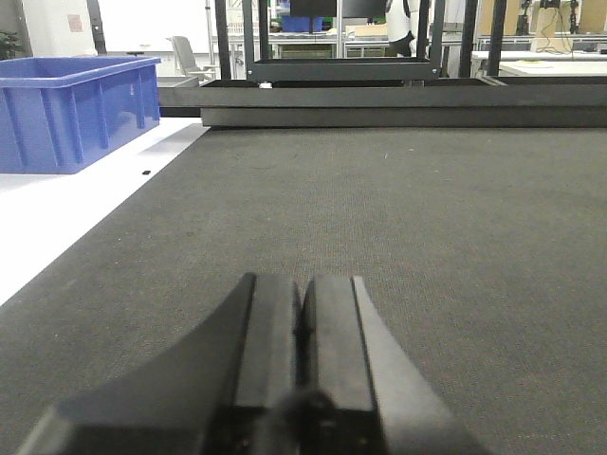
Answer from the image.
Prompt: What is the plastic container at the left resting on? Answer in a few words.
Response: On a white surface

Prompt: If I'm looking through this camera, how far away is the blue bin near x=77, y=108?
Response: 84.2 cm

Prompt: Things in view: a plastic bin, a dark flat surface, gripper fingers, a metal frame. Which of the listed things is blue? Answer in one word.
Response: Bin

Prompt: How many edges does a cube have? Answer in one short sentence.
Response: A cube has twelve edges.

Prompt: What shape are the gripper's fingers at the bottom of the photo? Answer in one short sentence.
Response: They are long and narrow, with straight edges.

